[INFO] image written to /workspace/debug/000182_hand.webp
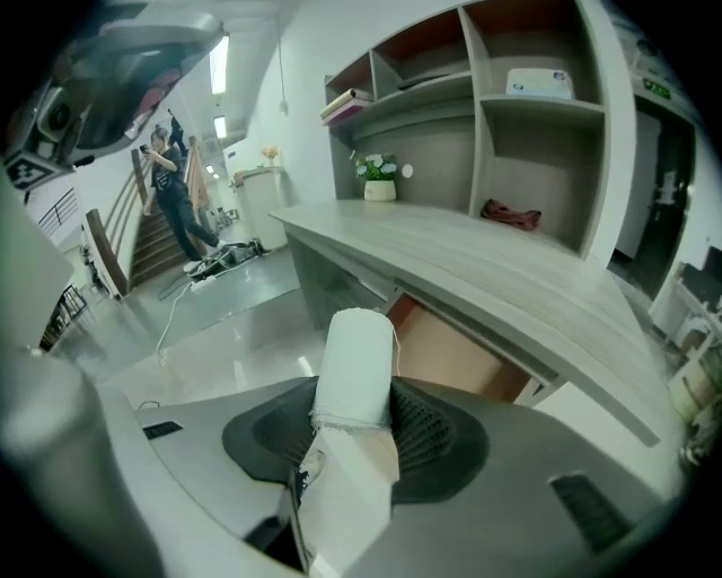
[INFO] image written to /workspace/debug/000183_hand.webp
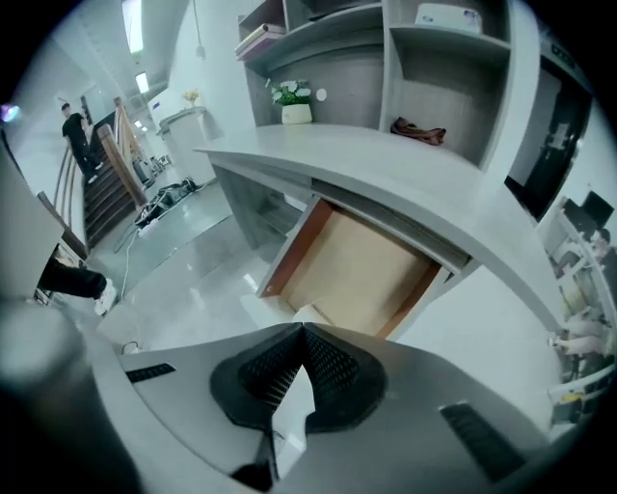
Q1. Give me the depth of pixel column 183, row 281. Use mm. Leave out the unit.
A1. 899

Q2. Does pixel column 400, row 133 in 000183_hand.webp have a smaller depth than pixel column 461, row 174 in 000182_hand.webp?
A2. yes

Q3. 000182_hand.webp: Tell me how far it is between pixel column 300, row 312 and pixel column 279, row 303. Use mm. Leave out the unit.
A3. 161

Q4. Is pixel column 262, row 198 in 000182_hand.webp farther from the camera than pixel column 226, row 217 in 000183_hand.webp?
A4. yes

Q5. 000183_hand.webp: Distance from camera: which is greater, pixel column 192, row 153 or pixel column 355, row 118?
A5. pixel column 192, row 153

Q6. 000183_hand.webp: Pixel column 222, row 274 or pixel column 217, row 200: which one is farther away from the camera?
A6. pixel column 217, row 200

